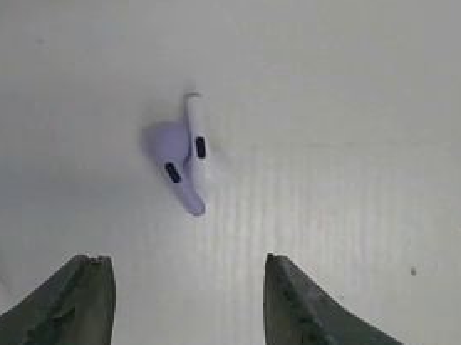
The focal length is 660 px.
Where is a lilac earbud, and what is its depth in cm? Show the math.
Location: (170, 136)
Opposite edges: (163, 122), (181, 202)
Span in pixels = √((181 - 163)² + (202 - 122)²) = 82 px
True span ≈ 2.9 cm
Depth = focal length × true span / span in pixels = 660 × 2.9 / 82 = 23.3 cm
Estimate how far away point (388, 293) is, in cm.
24.3
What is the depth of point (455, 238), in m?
0.245
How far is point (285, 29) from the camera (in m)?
0.232
